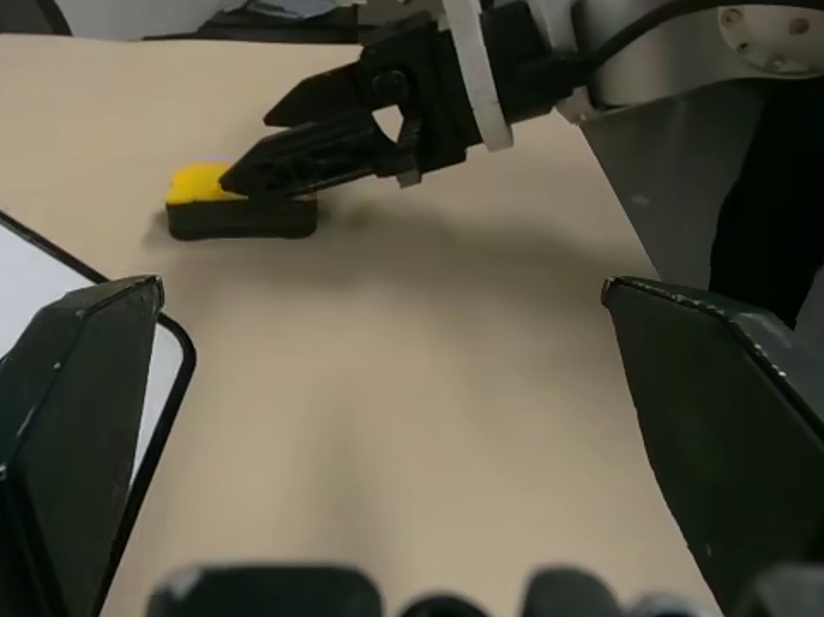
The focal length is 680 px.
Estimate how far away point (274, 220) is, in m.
0.317
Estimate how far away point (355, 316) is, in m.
0.280
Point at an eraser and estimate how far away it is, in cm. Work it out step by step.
Pixel: (235, 203)
Edge pixels: (167, 200), (316, 200)
Span in the image = 316 - 167 = 149 px
True span: about 7.0 cm
Distance = focal length * true span / span in the image = 680 * 7.0 / 149 = 31.9 cm
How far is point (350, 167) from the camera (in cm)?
27.7
